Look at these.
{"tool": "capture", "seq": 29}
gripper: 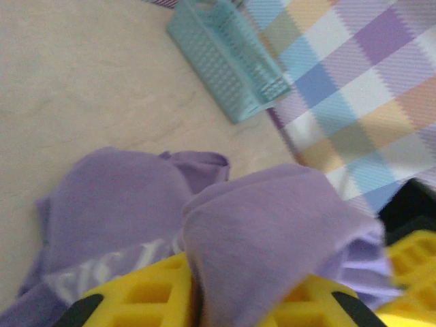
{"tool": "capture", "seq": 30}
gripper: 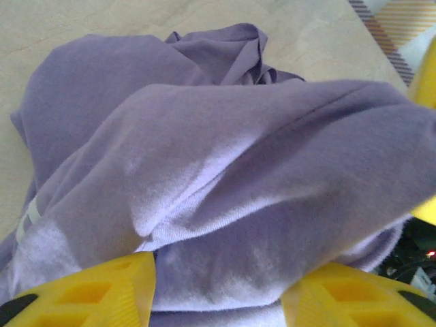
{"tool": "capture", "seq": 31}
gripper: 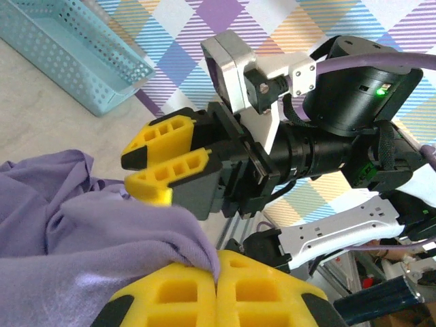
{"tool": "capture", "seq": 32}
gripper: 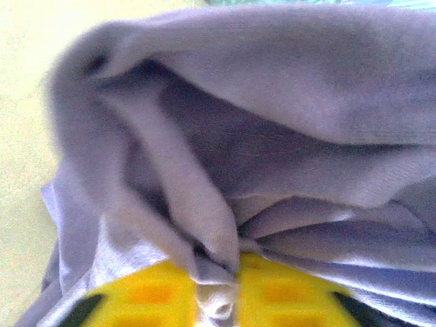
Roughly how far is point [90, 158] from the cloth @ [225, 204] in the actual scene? Around 4.0 cm.
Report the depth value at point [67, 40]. The depth is 34.4 cm.
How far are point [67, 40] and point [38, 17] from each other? Roughly 4.5 cm.
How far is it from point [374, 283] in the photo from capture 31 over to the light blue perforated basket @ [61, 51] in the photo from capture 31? Roughly 109.3 cm.
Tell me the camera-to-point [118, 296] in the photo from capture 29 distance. Maybe 6.4 cm.
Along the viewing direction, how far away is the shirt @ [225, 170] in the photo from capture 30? Close to 7.8 cm.
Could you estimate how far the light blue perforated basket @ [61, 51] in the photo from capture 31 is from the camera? 49.1 cm from the camera.
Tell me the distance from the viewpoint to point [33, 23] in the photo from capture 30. About 26.8 cm from the camera.
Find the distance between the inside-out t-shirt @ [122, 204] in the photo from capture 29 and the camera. Looks like 29.6 cm.
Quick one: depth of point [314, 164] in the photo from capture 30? It's roughly 6.9 cm from the lens.
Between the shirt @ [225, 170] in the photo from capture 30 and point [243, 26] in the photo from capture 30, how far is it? They're about 30.6 cm apart.
